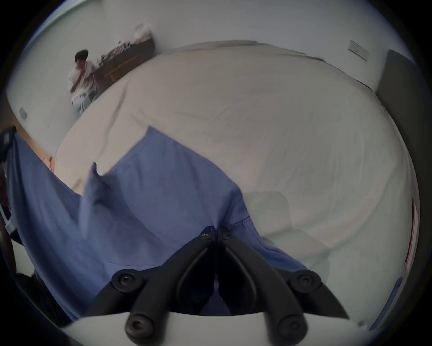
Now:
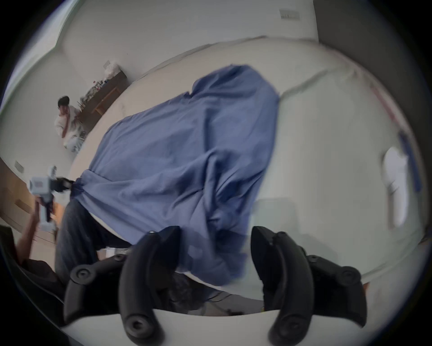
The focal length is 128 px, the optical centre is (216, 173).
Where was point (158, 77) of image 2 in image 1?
[176, 64]
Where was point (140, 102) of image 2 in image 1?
[133, 100]
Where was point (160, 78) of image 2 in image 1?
[177, 67]
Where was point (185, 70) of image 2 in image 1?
[208, 69]
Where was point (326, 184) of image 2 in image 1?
out of view
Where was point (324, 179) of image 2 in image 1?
out of view
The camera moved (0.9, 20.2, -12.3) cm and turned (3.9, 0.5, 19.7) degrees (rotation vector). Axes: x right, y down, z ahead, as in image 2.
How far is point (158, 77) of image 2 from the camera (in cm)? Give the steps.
Same point in image 1: (176, 64)
Lens distortion: too large to triangulate
Depth by eye: about 58.4 cm
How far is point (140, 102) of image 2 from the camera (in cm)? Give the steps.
Same point in image 1: (133, 100)
Lens distortion: too large to triangulate
Depth by eye: about 44.2 cm
